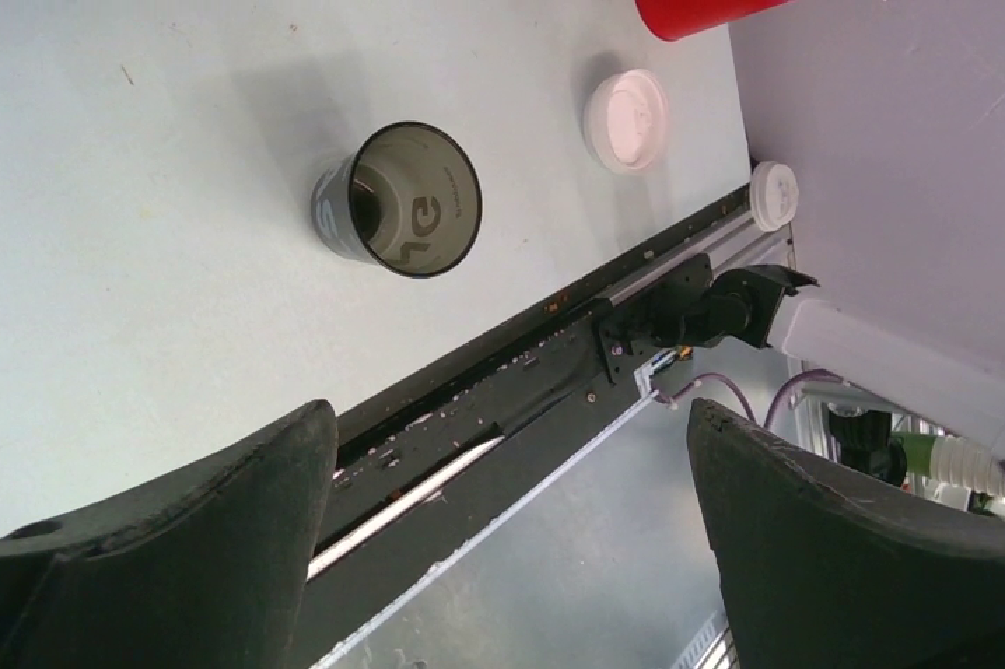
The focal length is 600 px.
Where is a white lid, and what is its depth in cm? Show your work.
Position in the image: (623, 119)
Endpoints: (626, 72), (626, 174)
Apparent span = 174 - 72 = 102 px
True span ~ 9.0 cm
Depth = focal length * true span / apparent span = 600 * 9.0 / 102 = 52.9 cm
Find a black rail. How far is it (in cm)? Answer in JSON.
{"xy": [536, 378], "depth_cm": 54.4}
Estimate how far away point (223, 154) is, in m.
0.363
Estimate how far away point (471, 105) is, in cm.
47.6
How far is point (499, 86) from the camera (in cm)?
49.2
